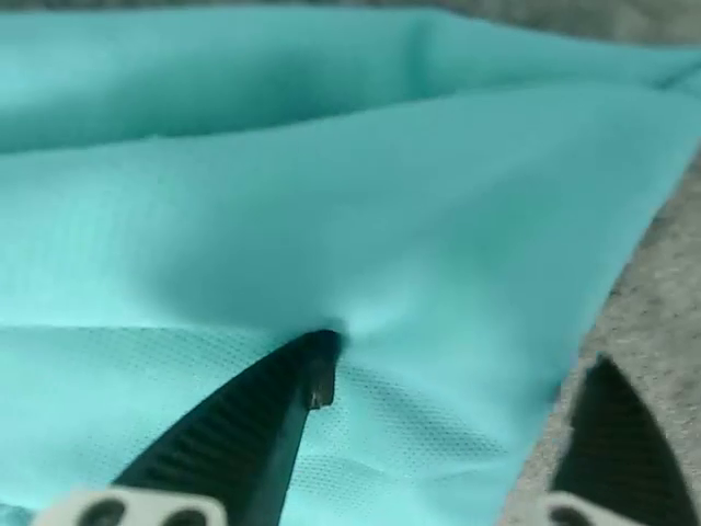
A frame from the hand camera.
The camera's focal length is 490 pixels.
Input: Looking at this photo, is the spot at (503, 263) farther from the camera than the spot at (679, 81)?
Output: Yes.
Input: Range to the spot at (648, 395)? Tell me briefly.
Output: 14.1 cm.
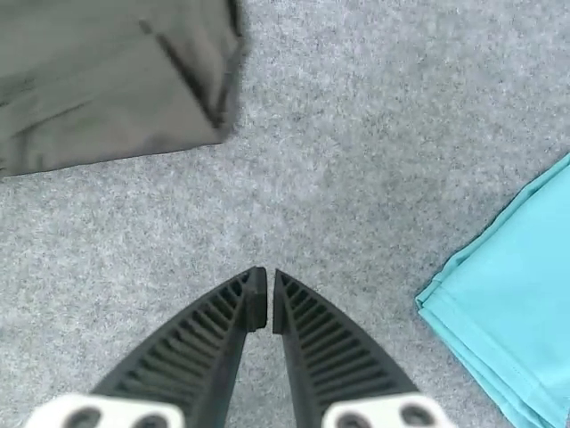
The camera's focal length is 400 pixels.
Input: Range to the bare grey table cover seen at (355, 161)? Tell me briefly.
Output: 29.7 cm.
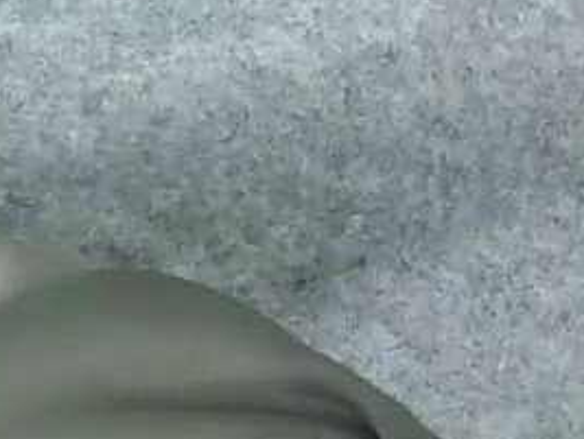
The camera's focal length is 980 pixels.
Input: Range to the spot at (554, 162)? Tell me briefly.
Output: 28.5 cm.
